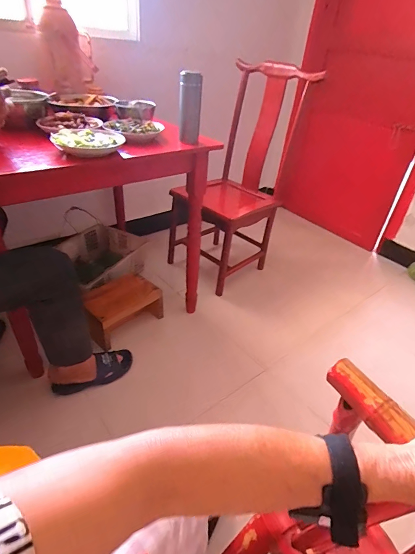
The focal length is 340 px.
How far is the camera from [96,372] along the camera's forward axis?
1.186 metres

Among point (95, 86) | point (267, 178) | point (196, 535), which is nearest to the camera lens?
point (196, 535)

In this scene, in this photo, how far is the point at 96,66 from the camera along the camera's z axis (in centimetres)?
116.1

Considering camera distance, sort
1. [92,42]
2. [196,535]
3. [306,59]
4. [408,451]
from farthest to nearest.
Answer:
[306,59] > [92,42] > [196,535] > [408,451]

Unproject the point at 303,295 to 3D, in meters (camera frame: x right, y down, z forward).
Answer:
(0.516, 0.100, 1.808)

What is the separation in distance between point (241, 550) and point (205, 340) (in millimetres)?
879

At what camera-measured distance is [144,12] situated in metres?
1.620

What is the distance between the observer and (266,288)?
181.5cm

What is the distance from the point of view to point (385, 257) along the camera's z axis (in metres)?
2.182

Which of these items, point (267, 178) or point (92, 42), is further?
point (267, 178)

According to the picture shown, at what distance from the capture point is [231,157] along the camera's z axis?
5.966 ft

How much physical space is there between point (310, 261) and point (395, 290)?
0.470m

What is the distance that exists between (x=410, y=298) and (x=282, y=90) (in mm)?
1239

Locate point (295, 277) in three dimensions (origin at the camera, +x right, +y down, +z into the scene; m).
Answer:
(0.487, 0.001, 1.868)

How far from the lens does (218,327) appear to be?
59.23 inches

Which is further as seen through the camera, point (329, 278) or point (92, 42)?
point (329, 278)

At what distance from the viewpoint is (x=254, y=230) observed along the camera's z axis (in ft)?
5.403

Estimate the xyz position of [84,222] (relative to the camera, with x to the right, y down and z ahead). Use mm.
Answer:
(-582, -259, 1592)

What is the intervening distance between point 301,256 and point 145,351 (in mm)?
1068

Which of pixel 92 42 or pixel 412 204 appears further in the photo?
pixel 412 204

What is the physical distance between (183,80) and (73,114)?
13.63 inches

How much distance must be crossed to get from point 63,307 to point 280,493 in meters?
0.830

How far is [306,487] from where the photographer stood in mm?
275
